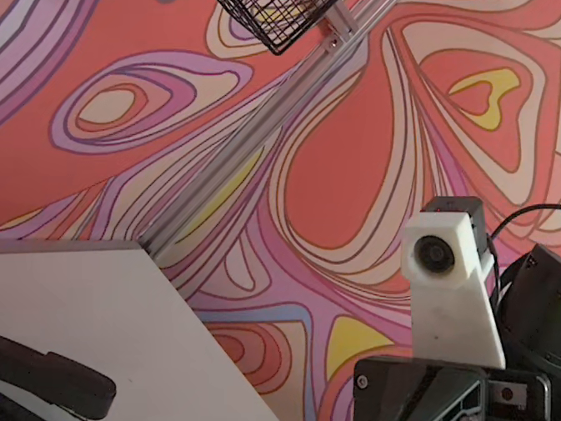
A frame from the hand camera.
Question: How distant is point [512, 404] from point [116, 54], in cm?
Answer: 54.4 cm

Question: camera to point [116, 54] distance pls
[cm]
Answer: 65.6 cm

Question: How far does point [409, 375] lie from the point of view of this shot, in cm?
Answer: 27.1 cm

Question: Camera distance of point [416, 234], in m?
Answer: 0.264 m

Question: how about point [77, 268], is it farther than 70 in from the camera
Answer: no

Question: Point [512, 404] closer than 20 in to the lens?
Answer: yes

